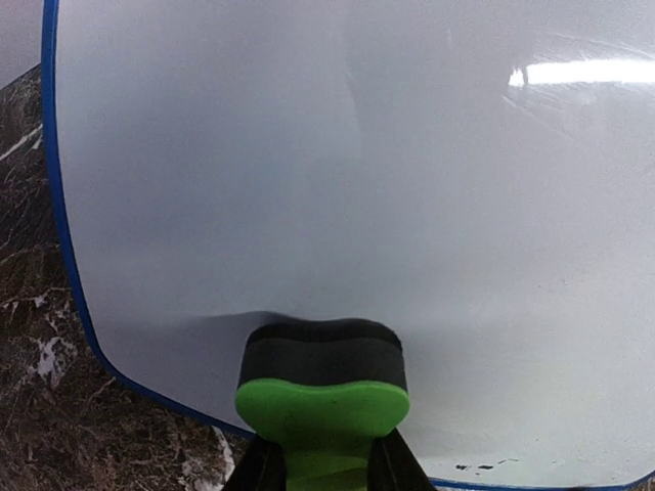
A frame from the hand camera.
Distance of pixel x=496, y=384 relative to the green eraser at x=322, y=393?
0.061 m.

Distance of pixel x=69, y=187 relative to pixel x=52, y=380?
0.126 m.

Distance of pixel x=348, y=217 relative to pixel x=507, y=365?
0.066 m.

